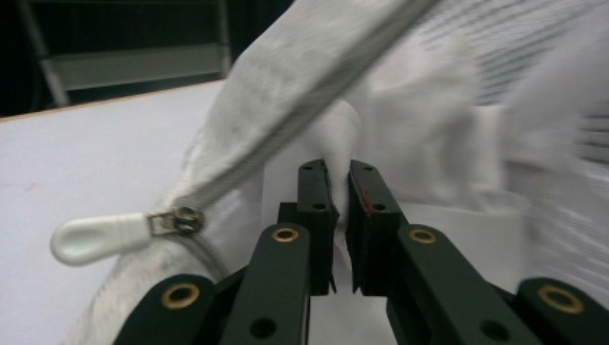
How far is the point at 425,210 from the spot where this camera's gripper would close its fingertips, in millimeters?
90

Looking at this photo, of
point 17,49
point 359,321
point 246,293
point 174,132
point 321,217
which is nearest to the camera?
point 246,293

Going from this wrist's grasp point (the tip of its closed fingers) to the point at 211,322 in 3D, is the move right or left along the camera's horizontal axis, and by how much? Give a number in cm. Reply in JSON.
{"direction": "left", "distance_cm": 2.6}

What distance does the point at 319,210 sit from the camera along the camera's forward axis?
78mm

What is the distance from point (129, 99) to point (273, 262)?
1.168 ft

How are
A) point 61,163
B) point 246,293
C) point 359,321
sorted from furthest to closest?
point 61,163 → point 359,321 → point 246,293

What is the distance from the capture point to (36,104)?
4.533 feet

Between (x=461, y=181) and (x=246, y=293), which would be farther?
(x=461, y=181)

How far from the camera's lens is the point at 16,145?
10.14 inches

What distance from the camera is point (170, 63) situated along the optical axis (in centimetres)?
151.6

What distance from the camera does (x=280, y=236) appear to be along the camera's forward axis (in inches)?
2.90

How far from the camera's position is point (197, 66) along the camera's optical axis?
5.223ft

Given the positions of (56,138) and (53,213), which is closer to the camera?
(53,213)

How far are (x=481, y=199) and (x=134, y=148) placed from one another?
10.53 inches

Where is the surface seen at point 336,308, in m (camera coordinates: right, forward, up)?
(0.016, 0.158, -0.069)

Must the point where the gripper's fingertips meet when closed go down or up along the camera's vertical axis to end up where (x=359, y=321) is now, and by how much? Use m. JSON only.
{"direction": "down", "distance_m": 0.066}

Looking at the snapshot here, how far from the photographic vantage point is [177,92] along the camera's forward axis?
1.225 feet

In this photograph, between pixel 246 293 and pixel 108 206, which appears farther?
pixel 108 206

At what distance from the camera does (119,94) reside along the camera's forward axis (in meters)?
1.45

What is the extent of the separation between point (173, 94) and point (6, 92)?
1.54m

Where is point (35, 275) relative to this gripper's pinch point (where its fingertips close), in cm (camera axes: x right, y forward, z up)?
(-15.3, 5.1, -4.7)

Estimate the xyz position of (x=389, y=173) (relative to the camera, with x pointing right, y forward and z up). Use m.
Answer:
(0.048, 0.177, 0.000)

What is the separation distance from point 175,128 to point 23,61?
1443mm

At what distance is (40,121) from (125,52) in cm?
131.7

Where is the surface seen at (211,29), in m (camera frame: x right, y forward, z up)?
(-0.465, 1.553, 0.717)

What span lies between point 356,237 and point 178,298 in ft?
0.16

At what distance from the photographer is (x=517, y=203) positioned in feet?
0.57
